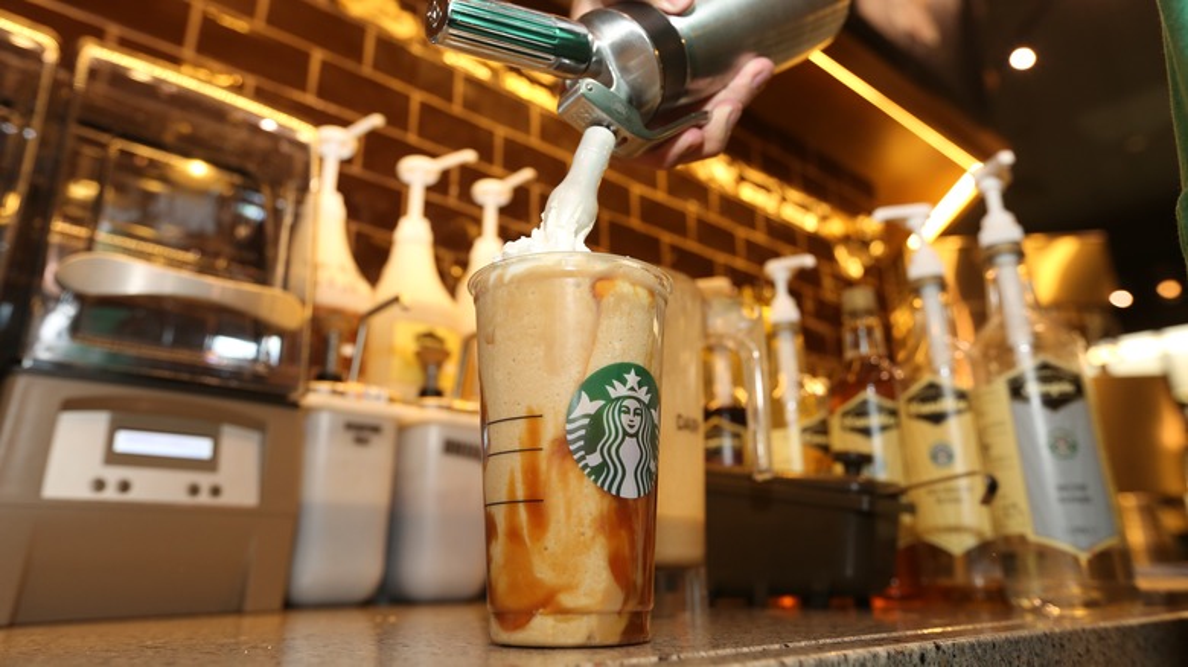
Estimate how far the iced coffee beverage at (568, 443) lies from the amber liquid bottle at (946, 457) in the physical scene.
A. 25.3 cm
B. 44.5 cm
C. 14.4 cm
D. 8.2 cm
B
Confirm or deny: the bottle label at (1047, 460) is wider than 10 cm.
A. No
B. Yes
A
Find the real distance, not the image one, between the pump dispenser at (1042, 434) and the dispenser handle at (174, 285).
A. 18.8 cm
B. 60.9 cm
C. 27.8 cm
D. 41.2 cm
B
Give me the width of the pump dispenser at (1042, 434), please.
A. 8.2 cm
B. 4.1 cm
A
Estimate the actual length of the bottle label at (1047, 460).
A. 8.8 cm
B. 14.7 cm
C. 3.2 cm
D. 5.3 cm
B
